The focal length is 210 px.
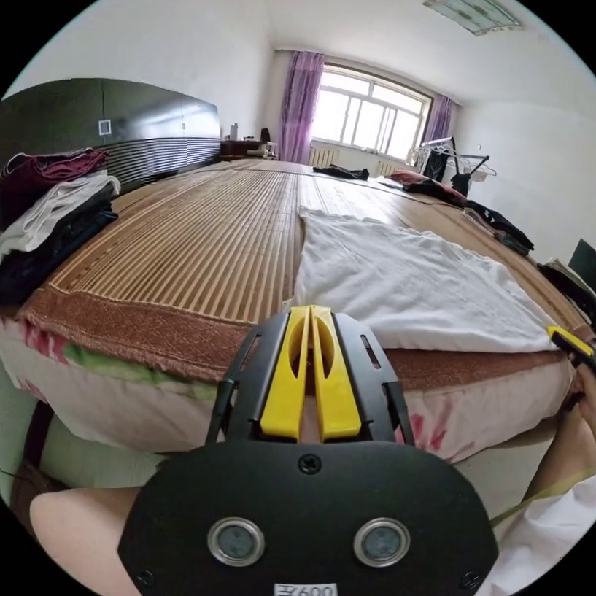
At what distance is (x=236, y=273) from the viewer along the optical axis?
0.270 metres

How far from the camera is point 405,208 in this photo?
83.3 cm

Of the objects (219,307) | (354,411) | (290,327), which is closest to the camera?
(354,411)

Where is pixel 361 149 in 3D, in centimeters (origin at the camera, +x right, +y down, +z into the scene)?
(128.0, -312.8, 360.0)

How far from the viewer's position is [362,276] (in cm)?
29.1

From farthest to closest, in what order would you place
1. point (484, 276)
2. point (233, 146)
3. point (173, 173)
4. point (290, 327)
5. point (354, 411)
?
point (233, 146) → point (173, 173) → point (484, 276) → point (290, 327) → point (354, 411)

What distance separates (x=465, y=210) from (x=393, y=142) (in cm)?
383.6

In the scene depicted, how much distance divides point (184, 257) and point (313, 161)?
14.875 feet

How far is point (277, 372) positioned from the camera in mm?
82

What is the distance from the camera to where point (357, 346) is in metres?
0.093

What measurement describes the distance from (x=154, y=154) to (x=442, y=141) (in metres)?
3.789

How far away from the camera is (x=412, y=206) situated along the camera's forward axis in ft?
2.993

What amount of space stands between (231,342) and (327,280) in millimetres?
146

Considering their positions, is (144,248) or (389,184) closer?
(144,248)

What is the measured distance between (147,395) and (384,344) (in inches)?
9.01

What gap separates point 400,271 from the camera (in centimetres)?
32.6

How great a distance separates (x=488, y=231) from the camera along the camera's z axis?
0.813 m

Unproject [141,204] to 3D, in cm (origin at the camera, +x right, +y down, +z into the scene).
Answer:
(-47.0, -28.3, 48.7)

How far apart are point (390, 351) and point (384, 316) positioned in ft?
0.142

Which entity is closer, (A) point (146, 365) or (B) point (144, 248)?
(A) point (146, 365)

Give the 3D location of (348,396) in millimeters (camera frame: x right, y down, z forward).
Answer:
(19, 37, 71)

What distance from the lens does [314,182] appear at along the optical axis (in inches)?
37.10

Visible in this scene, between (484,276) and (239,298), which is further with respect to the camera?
(484,276)
